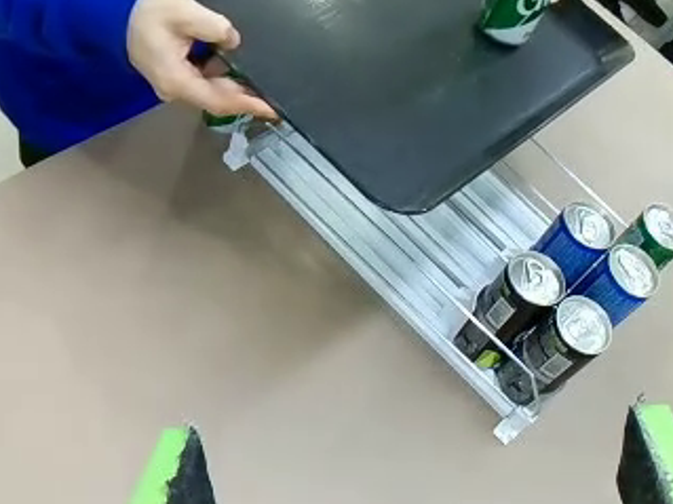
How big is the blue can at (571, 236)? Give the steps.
True size ≈ 5.2 cm
Edges: (554, 219), (598, 262)
Size in the image = sqrt((598 - 554)^2 + (262 - 219)^2) = 62 px
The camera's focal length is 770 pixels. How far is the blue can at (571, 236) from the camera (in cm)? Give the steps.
Depth = focal length * true size / size in the image = 770 * 5.2 / 62 = 64.6 cm
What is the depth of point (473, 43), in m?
0.67
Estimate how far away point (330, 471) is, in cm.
59.0
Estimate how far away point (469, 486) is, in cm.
61.6
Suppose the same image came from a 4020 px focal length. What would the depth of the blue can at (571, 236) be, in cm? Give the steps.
Depth = focal length * true size / size in the image = 4020 * 5.2 / 62 = 337.2 cm
